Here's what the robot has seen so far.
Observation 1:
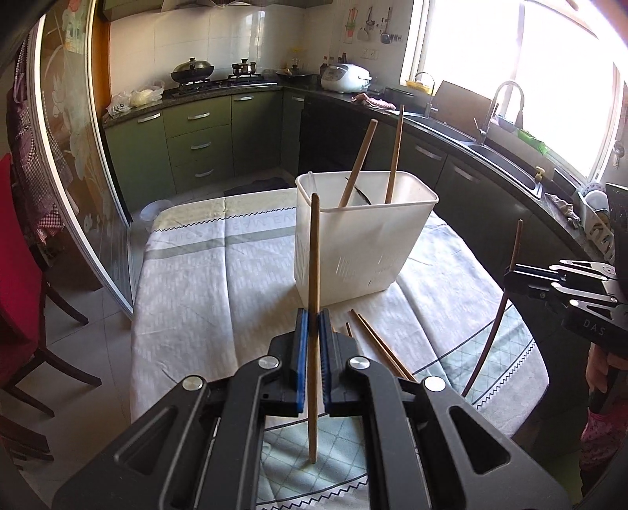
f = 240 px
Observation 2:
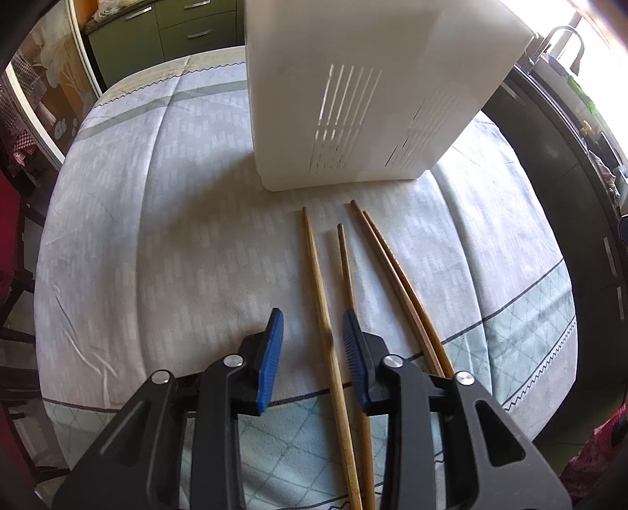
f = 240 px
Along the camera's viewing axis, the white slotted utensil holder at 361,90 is 87 mm out.
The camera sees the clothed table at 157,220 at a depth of 141 mm.
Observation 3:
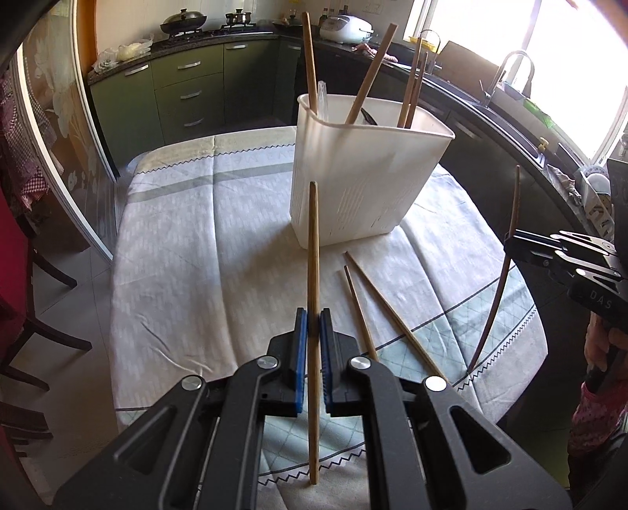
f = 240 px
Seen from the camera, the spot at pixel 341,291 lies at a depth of 253 mm.
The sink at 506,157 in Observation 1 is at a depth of 880 mm.
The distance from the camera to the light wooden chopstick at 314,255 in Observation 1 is 136 mm.
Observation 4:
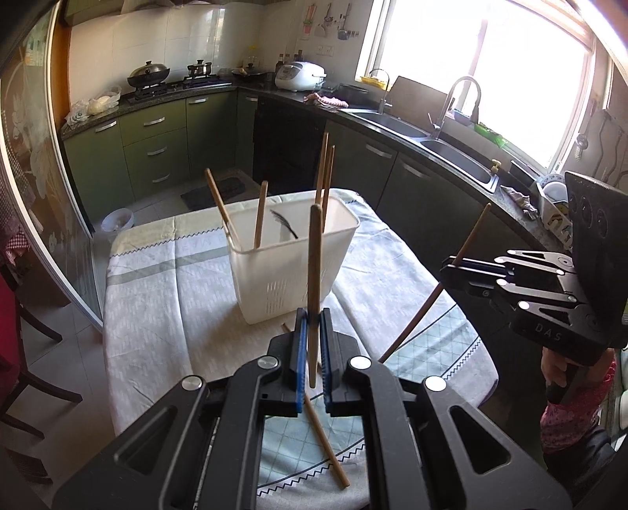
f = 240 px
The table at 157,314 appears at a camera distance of 302 mm.
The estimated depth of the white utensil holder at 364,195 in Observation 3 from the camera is 217 mm.
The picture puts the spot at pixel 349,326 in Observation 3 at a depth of 233 mm.
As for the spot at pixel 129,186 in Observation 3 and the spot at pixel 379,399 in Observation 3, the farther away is the spot at pixel 129,186 in Observation 3.
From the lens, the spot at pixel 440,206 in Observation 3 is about 362 mm away.
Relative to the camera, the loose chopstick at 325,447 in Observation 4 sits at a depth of 223 mm.
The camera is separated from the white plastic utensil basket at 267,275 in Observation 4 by 249 mm.
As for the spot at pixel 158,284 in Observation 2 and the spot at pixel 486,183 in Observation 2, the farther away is the spot at pixel 486,183 in Observation 2.
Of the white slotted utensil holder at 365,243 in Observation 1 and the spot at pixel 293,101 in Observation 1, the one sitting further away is the spot at pixel 293,101 in Observation 1.
